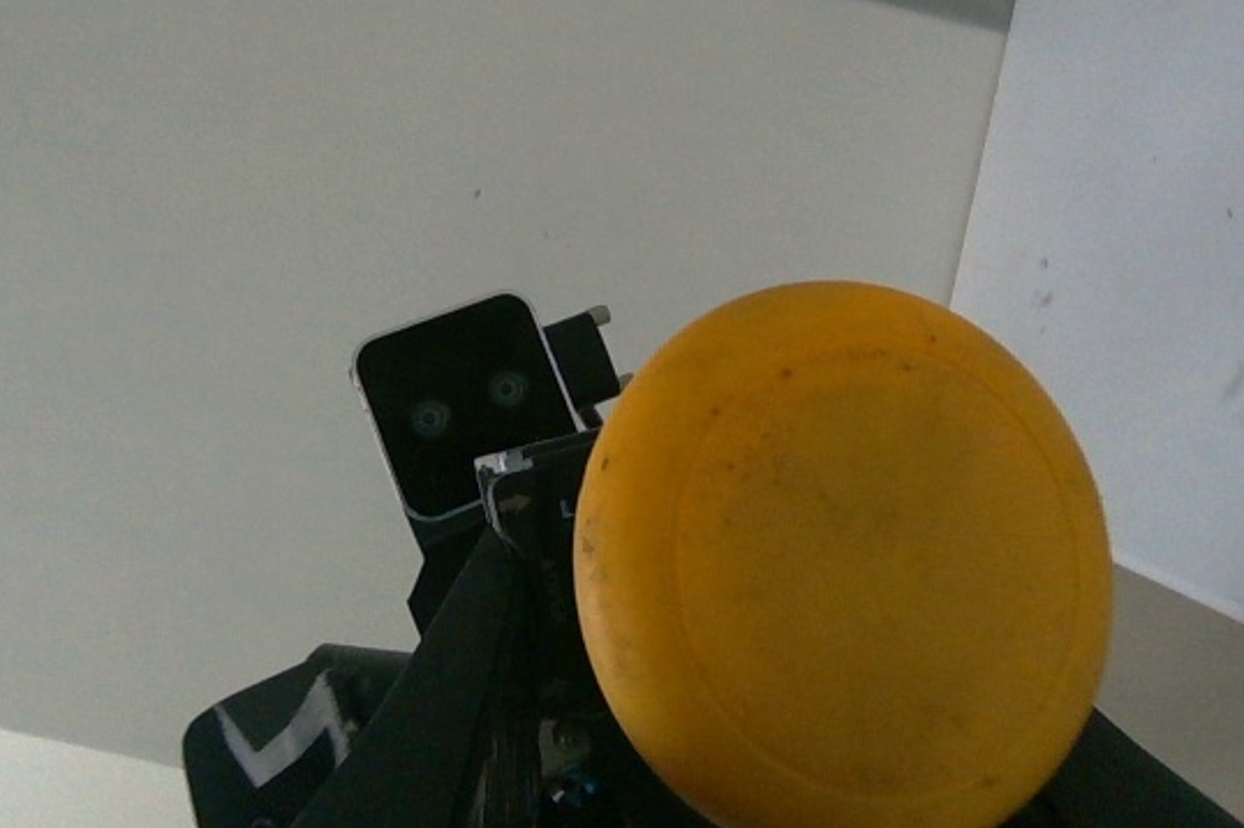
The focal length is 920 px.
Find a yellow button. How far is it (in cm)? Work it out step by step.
Position in the image: (845, 553)
Edge pixels: (576, 570), (1108, 570)
Apparent size = 1108 − 576 = 532 px
Physical size ≈ 3.8 cm
Depth = focal length × physical size / apparent size = 920 × 3.8 / 532 = 6.6 cm
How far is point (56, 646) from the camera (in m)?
0.785
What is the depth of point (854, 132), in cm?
78.5
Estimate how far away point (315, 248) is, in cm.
77.0
